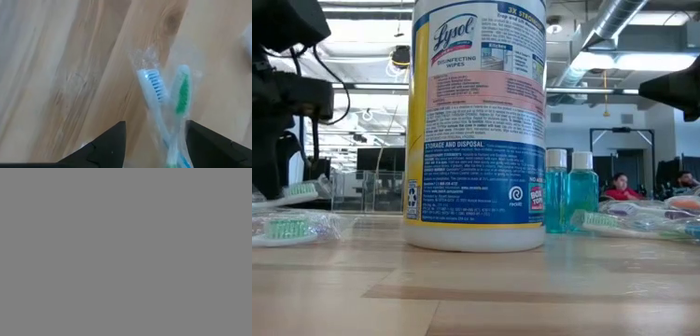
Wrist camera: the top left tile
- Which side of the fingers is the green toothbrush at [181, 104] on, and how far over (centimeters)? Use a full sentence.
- In the left-right direction, the green toothbrush at [181, 104] is displaced from the claw by 2.1 cm to the right.
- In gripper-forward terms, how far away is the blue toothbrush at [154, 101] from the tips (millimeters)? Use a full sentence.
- The remaining forward travel before the fingers are even with the blue toothbrush at [154, 101] is 24 mm.
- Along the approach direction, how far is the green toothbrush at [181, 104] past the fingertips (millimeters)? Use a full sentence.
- To be level with the green toothbrush at [181, 104], the gripper must still advance 27 mm.
